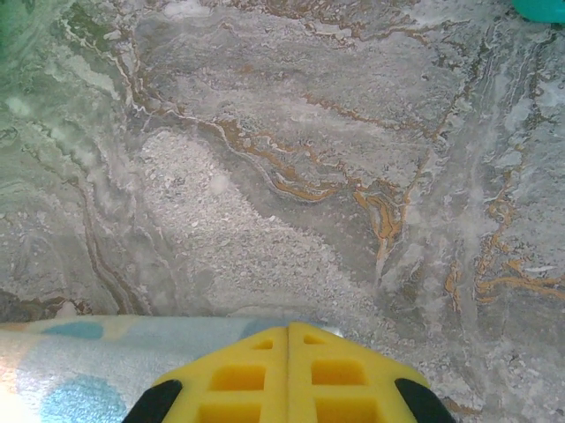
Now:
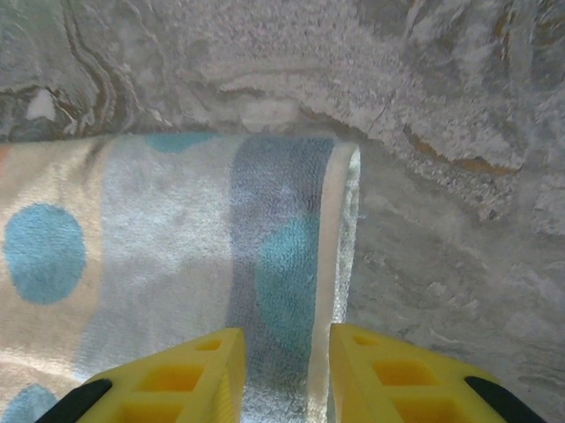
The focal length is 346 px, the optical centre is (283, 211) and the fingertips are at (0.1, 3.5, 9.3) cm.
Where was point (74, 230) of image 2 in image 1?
out of view
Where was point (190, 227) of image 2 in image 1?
out of view
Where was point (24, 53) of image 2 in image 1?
[51, 266]
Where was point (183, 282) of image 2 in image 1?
out of view
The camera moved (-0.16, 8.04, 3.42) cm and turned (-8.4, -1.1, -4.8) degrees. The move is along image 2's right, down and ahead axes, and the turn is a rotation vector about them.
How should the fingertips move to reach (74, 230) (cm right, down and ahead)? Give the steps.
Same point in image 1: out of view, so can't triangulate
Estimated depth ≈ 15.5 cm
Right of the camera = (x - centre x) · depth / focal length = (74 - 283) · 15.5 / 346 = -9.4 cm
Down from the camera = (y - centre y) · depth / focal length = (230 - 211) · 15.5 / 346 = 0.9 cm
Offset = (right, down, depth) - fingertips = (-9.4, 0.9, 15.5) - (0.1, 3.5, 9.3) = (-9.5, -2.6, 6.2) cm
Between the fingers? no
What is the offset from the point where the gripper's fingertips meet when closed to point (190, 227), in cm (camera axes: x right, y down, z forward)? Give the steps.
Same point in image 1: out of view, so can't triangulate
Estimated depth ≈ 13.0 cm
Right of the camera = (x - centre x) · depth / focal length = (190 - 283) · 13.0 / 346 = -3.5 cm
Down from the camera = (y - centre y) · depth / focal length = (227 - 211) · 13.0 / 346 = 0.6 cm
Offset = (right, down, depth) - fingertips = (-3.5, 0.6, 13.0) - (0.1, 3.5, 9.3) = (-3.6, -2.9, 3.7) cm
Between the fingers? no
